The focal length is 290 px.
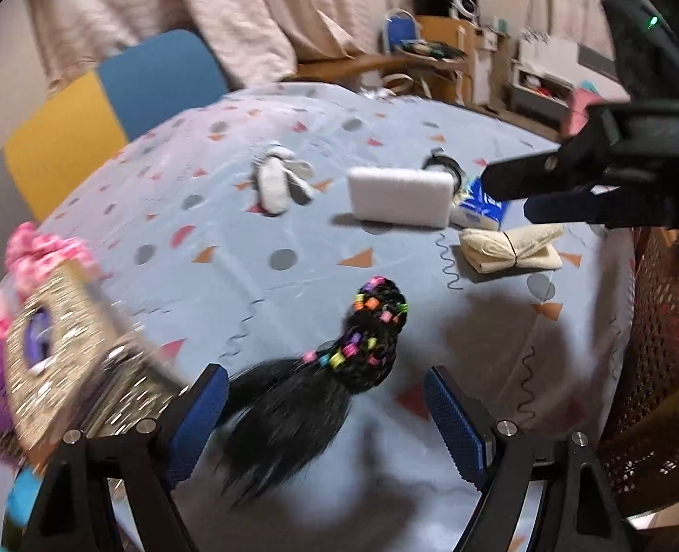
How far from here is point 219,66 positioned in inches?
27.67

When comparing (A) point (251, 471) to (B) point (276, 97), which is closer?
(A) point (251, 471)

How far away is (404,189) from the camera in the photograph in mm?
247

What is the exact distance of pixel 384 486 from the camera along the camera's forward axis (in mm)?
135

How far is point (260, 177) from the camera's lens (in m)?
0.31

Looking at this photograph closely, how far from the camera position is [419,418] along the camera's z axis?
0.16 metres

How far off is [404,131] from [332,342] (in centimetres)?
37.9

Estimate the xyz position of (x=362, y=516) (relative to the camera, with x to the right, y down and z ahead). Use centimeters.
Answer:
(1.6, 13.9, 12.3)

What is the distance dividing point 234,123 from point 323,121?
0.17m

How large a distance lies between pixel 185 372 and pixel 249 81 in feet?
3.17

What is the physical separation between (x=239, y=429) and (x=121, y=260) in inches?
11.64

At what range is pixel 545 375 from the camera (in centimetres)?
16.0

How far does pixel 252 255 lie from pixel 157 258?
132 mm

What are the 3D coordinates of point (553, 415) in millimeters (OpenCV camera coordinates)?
(151, 94, 140)

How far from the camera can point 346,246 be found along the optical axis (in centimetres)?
27.1

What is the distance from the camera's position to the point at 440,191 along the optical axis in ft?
0.78

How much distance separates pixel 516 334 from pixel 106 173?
830 millimetres

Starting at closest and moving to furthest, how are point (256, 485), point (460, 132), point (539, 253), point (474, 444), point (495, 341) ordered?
point (474, 444), point (256, 485), point (495, 341), point (539, 253), point (460, 132)

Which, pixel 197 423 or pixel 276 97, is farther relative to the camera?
pixel 276 97

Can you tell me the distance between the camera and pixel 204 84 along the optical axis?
0.70m

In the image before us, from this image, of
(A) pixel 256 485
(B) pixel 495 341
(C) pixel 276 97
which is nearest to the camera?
(A) pixel 256 485

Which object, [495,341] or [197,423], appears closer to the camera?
[197,423]

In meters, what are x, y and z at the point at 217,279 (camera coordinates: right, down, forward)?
(-0.119, 0.003, 0.262)
